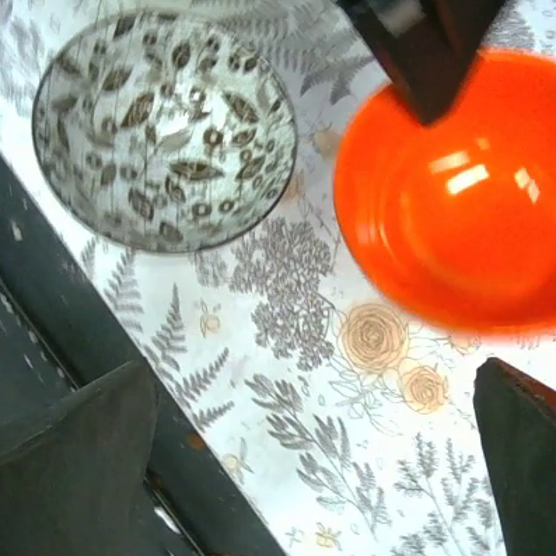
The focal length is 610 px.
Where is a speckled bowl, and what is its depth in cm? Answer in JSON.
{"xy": [164, 109], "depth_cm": 31.9}
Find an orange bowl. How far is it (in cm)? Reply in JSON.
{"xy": [502, 203], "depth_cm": 24.2}
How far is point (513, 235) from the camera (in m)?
0.239
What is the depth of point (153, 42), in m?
0.293
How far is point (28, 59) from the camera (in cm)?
31.9
